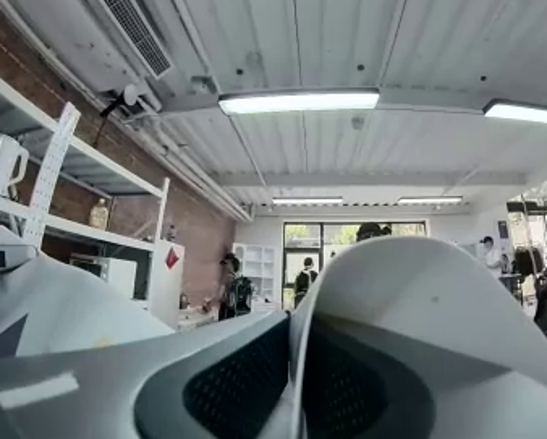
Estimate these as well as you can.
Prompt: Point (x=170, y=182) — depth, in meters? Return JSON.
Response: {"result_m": 3.1}

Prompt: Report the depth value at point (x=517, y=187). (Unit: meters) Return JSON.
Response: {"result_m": 3.3}

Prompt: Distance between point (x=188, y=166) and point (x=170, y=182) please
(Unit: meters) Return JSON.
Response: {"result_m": 0.4}

